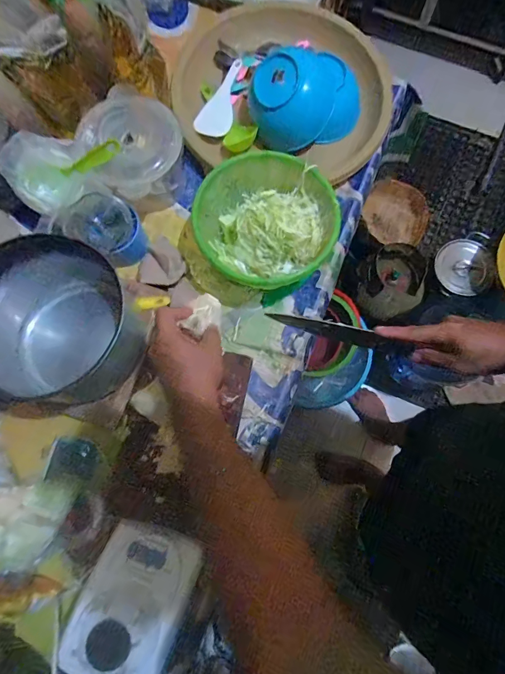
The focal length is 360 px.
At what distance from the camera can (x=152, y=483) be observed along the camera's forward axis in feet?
1.844

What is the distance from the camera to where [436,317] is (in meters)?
1.167

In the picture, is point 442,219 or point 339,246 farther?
point 442,219

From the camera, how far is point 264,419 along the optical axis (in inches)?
24.16

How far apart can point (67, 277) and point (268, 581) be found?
0.569m

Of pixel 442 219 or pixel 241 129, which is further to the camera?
pixel 442 219

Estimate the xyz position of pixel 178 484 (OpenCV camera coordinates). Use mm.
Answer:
(-114, 233, 574)

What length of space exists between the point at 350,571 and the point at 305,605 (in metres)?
0.096

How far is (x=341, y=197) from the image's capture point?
0.719 meters

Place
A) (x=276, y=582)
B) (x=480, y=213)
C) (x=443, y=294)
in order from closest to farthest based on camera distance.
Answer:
(x=276, y=582) < (x=443, y=294) < (x=480, y=213)

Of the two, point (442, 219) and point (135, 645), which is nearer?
point (135, 645)

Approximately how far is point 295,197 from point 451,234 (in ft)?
3.549

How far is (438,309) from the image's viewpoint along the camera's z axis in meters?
1.166

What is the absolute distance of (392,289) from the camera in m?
1.173

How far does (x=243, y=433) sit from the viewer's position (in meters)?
0.604

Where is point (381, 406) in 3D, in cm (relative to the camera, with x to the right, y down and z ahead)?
(45.2, 24.4, 121.9)

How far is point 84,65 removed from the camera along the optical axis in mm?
627

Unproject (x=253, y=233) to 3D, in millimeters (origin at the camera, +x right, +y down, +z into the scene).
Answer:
(5, -168, 606)

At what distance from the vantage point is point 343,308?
41.45 inches

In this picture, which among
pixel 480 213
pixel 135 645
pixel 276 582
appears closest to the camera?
pixel 135 645

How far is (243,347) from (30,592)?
1.566 ft

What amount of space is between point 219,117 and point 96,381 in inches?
22.67

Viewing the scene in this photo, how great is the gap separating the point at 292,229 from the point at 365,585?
1.954 feet
